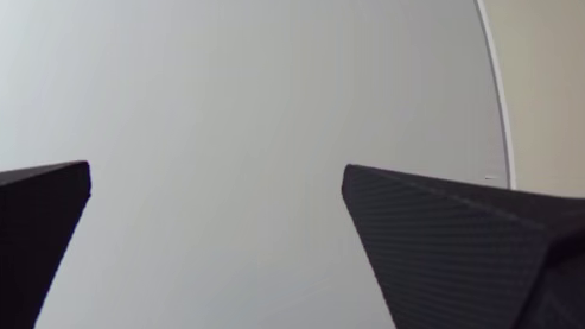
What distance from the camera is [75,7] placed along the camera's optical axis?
602 millimetres

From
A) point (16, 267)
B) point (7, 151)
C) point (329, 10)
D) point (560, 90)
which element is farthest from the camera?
point (560, 90)

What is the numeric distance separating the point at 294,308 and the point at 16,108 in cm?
56.9

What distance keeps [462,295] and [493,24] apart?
0.84 metres

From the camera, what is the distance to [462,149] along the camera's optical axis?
2.332 ft

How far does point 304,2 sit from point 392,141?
0.938ft

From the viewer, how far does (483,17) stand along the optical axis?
0.74 m

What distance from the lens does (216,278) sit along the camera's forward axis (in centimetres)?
61.6

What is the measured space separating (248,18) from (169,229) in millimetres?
373

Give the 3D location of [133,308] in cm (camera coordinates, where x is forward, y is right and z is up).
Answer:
(58.7, -23.6, -23.9)

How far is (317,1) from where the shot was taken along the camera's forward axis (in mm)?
681

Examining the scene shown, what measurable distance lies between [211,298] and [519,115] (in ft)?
2.16

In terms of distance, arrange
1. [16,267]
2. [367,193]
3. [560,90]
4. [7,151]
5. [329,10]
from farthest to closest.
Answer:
[560,90] → [329,10] → [7,151] → [367,193] → [16,267]

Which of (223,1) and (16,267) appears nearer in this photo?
(16,267)

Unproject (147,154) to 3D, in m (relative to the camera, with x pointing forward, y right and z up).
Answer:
(0.613, -0.225, 0.011)

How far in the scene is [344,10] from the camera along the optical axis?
2.261 feet

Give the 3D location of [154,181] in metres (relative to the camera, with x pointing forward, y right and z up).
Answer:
(0.613, -0.211, -0.030)

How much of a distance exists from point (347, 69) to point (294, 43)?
3.94 inches

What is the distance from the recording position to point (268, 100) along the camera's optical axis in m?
0.65

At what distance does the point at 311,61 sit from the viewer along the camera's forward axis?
2.199 ft

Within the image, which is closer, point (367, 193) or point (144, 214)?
point (367, 193)

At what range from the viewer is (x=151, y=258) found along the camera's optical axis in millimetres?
600

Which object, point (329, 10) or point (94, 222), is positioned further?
point (329, 10)
